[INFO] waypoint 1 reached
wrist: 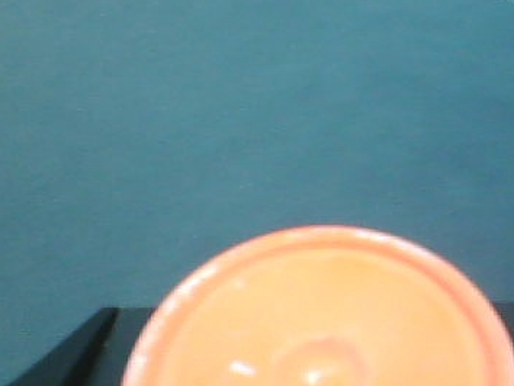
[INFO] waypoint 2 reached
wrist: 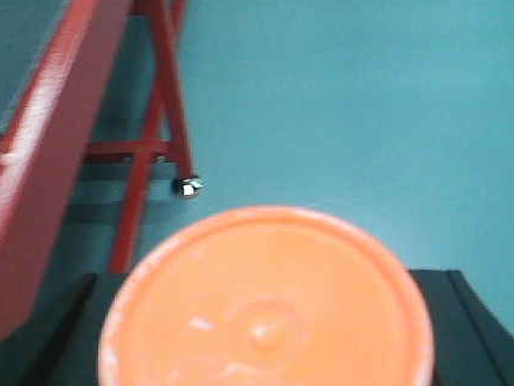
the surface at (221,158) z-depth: 1.59 meters
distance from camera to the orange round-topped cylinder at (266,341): 0.09 meters
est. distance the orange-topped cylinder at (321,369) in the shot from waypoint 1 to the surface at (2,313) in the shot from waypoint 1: 0.42 meters
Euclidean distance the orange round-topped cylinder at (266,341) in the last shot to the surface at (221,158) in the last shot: 1.51 meters
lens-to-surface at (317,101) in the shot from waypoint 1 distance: 0.59 meters
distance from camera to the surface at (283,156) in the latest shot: 1.59 meters
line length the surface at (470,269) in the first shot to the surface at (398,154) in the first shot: 0.12 meters
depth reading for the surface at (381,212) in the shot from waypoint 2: 1.46 meters
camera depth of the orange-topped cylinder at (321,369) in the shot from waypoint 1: 0.09 meters
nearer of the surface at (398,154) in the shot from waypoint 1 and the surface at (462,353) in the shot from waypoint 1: the surface at (462,353) in the shot from waypoint 1
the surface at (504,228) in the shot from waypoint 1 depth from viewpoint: 0.48 meters
